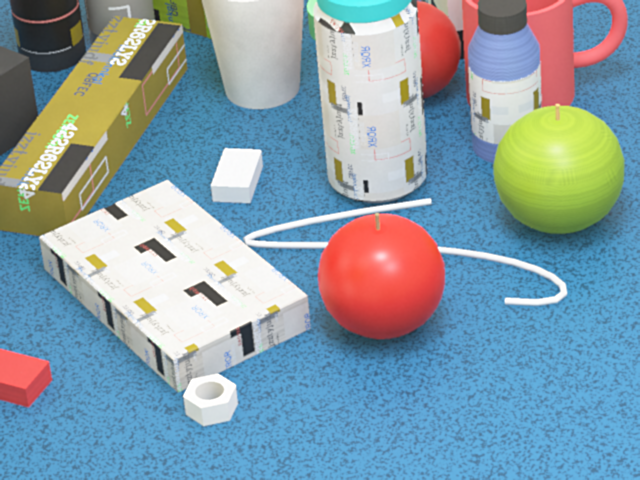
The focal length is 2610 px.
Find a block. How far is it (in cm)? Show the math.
Position in the image: (237, 176)
Edge pixels: (215, 174), (258, 177)
Size in pixels = √((258 - 215)² + (177 - 174)²) = 43 px
True size ≈ 2.7 cm
Depth = focal length · true size / size in pixels = 2610 · 2.7 / 43 = 163.9 cm
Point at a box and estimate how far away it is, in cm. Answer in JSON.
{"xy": [175, 284], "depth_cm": 151.0}
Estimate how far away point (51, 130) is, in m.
1.631
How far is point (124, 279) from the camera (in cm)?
151.8
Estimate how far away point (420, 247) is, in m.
1.465
